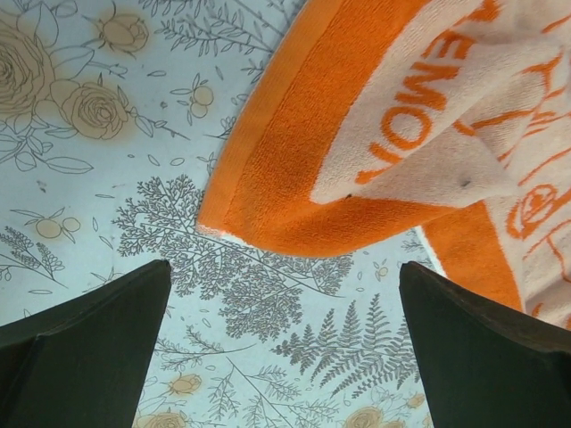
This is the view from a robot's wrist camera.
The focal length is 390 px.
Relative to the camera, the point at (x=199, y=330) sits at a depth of 25.2 cm.
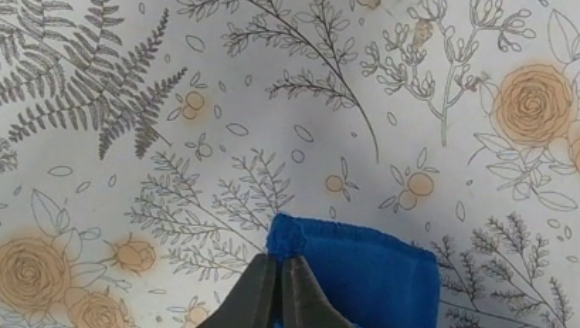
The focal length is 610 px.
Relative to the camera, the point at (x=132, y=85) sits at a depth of 29.4 cm.
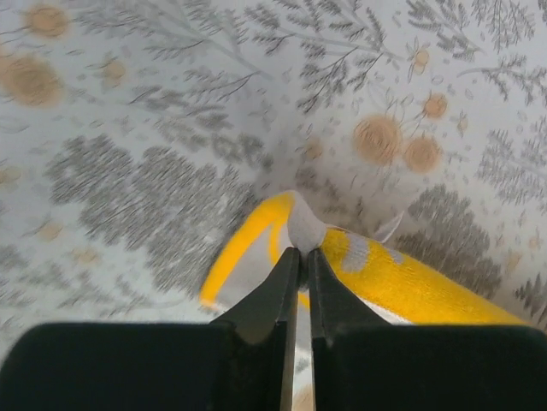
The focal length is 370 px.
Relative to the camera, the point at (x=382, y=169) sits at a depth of 28.7 cm.
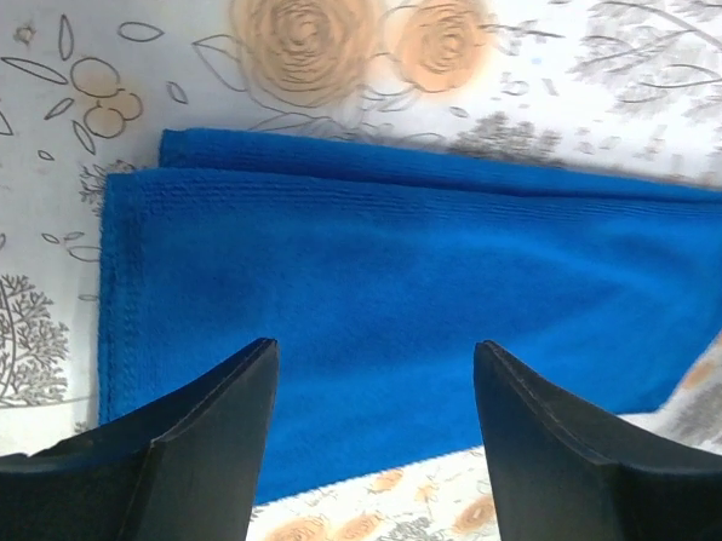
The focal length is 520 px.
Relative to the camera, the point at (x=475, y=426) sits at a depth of 26.8 cm.
